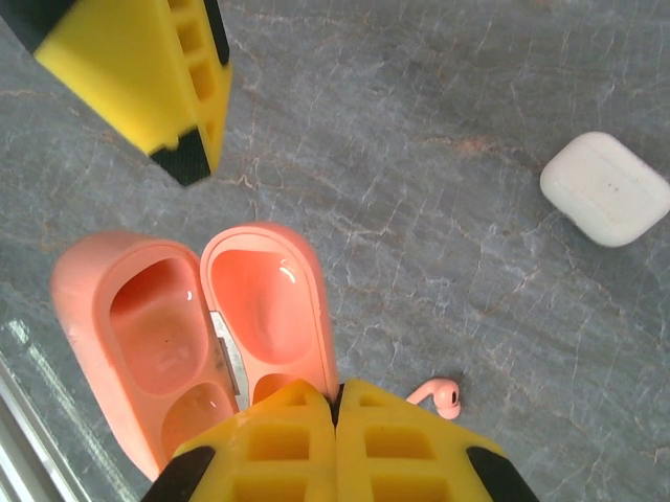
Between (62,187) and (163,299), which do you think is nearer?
(163,299)

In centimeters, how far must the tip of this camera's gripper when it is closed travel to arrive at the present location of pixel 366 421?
2.3

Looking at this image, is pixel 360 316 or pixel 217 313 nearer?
pixel 217 313

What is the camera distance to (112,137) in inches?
12.43

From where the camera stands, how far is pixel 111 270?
65 mm

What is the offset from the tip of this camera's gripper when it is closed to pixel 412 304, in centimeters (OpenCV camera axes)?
(4.4, 0.0, 15.5)

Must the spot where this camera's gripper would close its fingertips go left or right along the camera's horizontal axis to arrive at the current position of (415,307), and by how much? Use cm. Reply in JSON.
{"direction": "right", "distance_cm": 4.6}

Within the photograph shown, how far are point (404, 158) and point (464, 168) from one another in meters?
0.037

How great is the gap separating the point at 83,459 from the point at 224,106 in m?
0.299

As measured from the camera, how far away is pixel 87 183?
317 millimetres

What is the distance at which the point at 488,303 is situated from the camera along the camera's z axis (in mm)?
238

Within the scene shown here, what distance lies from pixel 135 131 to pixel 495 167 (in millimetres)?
200

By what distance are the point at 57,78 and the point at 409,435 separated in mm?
402

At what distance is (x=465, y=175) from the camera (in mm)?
249

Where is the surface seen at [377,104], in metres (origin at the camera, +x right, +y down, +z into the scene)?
(0.025, -0.094, 0.266)

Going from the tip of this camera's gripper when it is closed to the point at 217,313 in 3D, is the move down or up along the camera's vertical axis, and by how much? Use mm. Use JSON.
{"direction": "up", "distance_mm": 23}

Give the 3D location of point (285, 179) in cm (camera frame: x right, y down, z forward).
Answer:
(-3.6, -4.6, 27.7)

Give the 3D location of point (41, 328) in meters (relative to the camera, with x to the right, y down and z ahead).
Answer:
(-0.232, 0.063, 0.315)

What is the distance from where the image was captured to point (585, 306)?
0.741ft

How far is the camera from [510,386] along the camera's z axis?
23.1cm

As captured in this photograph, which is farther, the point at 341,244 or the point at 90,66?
the point at 341,244

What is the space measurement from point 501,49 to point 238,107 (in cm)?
17.9

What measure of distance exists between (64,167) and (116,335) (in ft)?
1.060

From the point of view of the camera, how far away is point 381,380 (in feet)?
0.817

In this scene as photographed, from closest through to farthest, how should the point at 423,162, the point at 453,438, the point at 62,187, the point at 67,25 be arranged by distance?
1. the point at 453,438
2. the point at 67,25
3. the point at 423,162
4. the point at 62,187

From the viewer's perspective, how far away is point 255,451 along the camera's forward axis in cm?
6.9

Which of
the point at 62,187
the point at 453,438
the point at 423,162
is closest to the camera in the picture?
the point at 453,438
